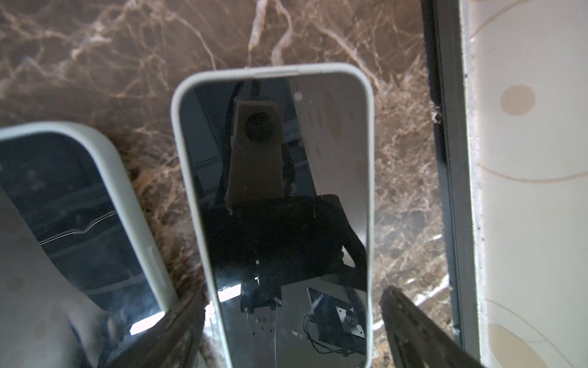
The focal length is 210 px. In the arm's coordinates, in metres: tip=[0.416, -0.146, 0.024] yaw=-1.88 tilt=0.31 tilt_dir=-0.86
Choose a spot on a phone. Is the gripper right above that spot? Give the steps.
Phone: at (274, 129)
Spot straight below the gripper: (291, 300)
Error right in the picture ≈ -0.006 m
Error up in the picture ≈ 0.072 m
Picture right, in the arm's axes = (cos(yaw), sin(yaw)) = (cos(-1.88), sin(-1.88)) = (-0.304, -0.953)
Picture up, in the arm's axes = (-sin(yaw), cos(yaw)) = (0.953, -0.304)
Move = error right × picture right + error up × picture up = -0.006 × (-0.304, -0.953) + 0.072 × (0.953, -0.304) = (0.070, -0.016) m
Goal = tip + move = (0.416, -0.146) + (0.070, -0.016) = (0.486, -0.162) m
Length of the move = √(0.070² + (-0.016)²) = 0.072 m
Lined up (within 0.02 m)? 0.072 ≥ 0.02, so no
